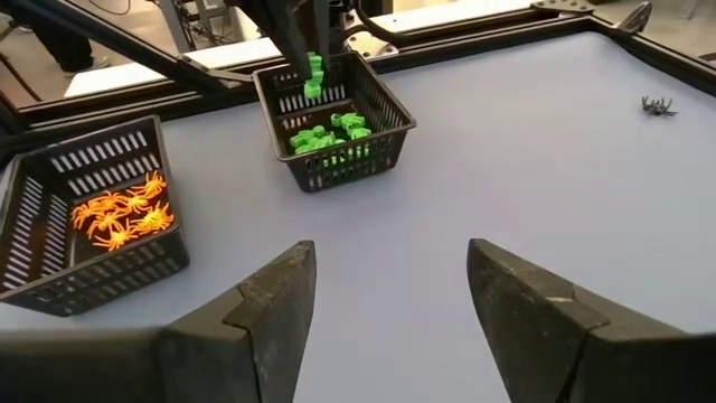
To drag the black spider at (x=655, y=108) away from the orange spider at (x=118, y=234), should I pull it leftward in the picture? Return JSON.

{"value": "no"}

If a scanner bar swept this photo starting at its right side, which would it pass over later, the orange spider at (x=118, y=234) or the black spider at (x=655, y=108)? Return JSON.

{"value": "the orange spider"}

